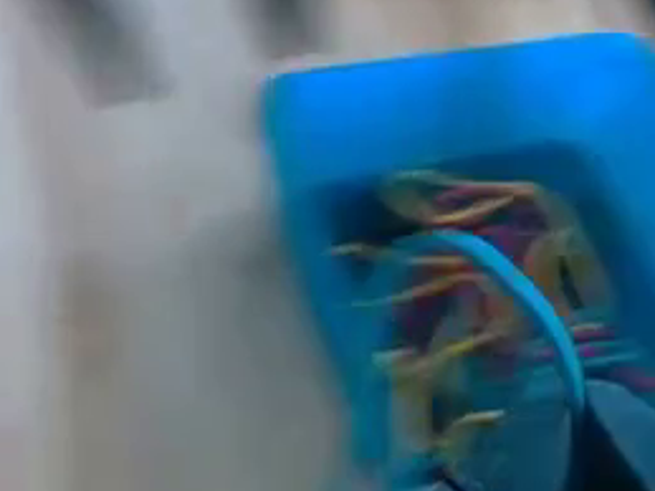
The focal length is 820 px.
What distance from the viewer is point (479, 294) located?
34.4 centimetres

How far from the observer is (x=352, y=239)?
37.3 cm

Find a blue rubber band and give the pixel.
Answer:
(527, 299)

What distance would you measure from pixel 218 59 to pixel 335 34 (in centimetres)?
6.2

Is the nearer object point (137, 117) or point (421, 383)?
point (421, 383)

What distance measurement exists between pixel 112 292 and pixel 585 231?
0.21 m

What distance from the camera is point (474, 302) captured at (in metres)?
0.34

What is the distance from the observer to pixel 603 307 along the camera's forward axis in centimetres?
35.2

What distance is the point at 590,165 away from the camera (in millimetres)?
415

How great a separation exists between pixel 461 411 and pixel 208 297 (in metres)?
0.12

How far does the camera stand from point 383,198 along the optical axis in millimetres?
380

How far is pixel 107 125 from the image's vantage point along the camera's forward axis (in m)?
0.40

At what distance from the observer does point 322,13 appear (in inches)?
17.82

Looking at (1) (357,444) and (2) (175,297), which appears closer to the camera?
(1) (357,444)

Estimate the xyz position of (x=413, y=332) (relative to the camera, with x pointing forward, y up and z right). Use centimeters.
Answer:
(34.7, -3.7, 3.7)

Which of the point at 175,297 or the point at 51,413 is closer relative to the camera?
the point at 51,413

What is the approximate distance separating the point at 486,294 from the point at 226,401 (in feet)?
0.37

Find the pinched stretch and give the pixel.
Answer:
(572,393)

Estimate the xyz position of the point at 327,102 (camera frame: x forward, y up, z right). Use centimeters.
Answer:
(35.0, 5.8, 0.2)
